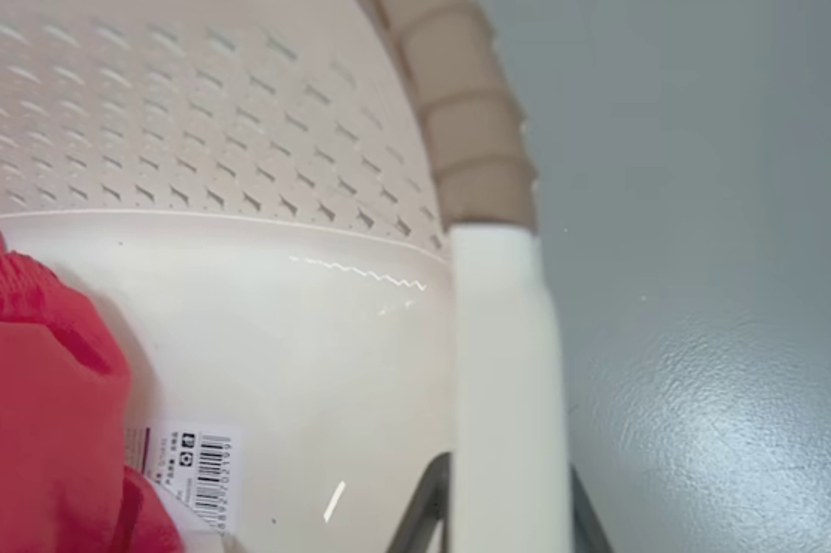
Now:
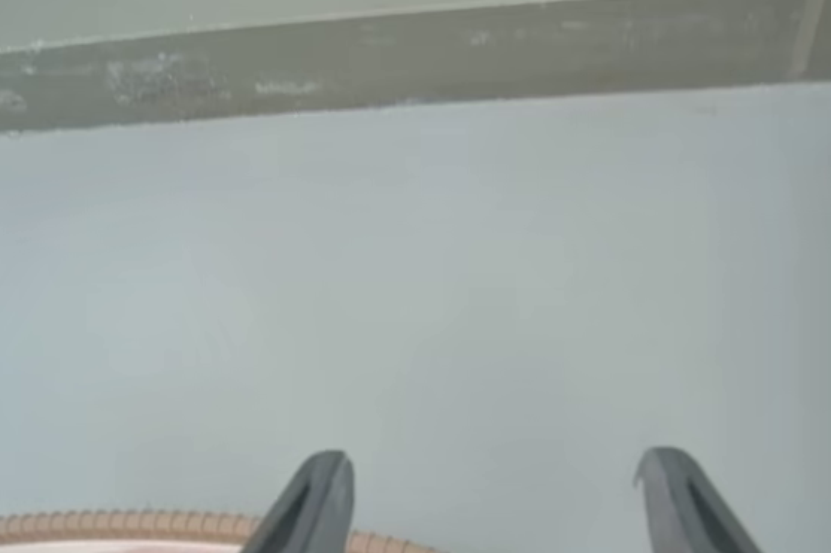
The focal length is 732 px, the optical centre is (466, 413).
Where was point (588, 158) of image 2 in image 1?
out of view
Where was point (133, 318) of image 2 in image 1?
out of view
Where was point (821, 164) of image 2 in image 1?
out of view
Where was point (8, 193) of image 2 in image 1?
out of view
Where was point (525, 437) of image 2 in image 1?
out of view
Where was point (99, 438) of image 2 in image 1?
out of view
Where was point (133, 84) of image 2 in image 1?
out of view
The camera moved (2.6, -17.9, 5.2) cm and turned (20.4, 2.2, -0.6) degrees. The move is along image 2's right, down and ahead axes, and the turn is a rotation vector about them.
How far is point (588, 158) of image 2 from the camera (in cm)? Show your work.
Same point in image 1: out of view, so can't triangulate
Estimated depth ≈ 45.6 cm
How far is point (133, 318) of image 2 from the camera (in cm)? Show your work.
Same point in image 1: out of view, so can't triangulate
Estimated depth ≈ 47.5 cm
